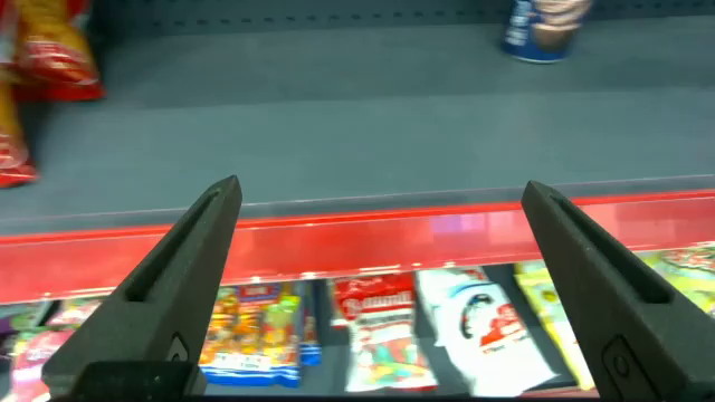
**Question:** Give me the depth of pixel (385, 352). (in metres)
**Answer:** 0.496 m.

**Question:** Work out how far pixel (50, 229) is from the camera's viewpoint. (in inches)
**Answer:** 7.5 in.

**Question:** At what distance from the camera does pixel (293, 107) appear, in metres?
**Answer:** 0.276 m.

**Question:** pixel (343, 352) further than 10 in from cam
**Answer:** Yes.

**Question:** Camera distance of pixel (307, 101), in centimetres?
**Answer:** 28.5 cm.

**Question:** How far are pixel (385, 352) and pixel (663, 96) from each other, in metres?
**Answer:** 0.409 m.

